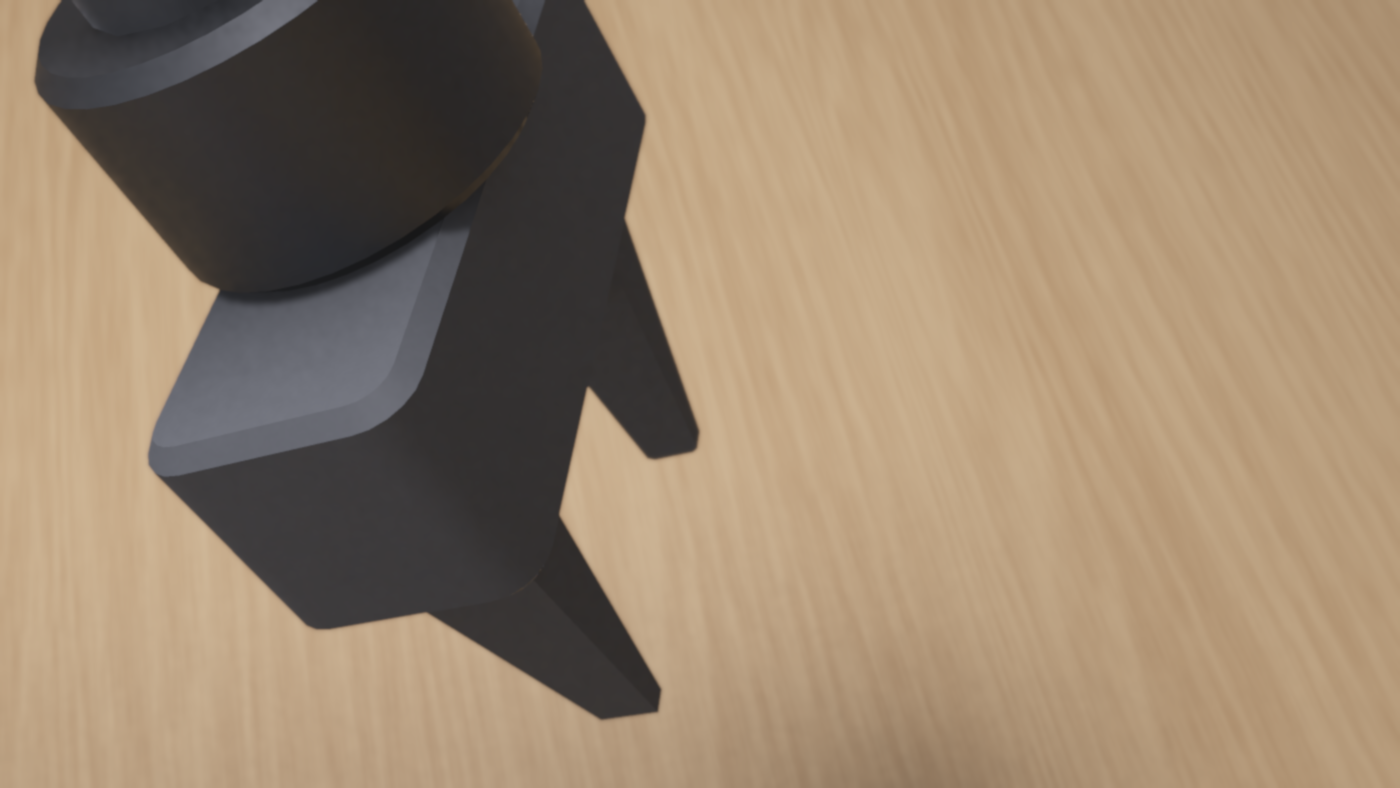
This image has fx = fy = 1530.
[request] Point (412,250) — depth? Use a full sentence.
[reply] Looking through the camera, point (412,250) is about 22.2 centimeters away.
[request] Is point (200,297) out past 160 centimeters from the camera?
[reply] No.
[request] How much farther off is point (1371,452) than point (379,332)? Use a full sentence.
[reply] The camera's distance to point (1371,452) is greater than its distance to point (379,332) by 38.7 centimeters.
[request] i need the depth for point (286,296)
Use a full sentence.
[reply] From the lens, point (286,296) is about 22.8 centimeters away.
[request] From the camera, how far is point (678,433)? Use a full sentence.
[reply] In camera coordinates, point (678,433) has a depth of 33.4 centimeters.
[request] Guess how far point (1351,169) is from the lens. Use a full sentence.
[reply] From the viewpoint of this photo, point (1351,169) is 67.2 centimeters away.
